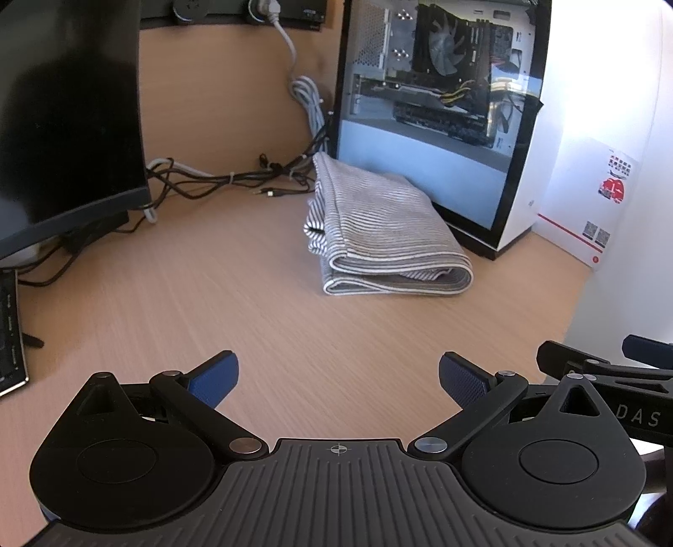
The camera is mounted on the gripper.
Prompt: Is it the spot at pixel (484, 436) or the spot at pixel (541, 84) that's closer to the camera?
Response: the spot at pixel (484, 436)

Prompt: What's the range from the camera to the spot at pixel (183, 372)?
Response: 8.6 in

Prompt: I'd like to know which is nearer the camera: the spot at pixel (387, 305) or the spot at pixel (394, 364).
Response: the spot at pixel (394, 364)

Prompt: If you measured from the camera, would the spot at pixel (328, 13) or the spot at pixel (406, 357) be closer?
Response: the spot at pixel (406, 357)

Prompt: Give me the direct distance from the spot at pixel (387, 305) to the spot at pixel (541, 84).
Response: 12.3 in

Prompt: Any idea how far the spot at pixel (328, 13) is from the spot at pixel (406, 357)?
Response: 23.9 in

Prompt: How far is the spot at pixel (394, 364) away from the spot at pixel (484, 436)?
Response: 7.5 in

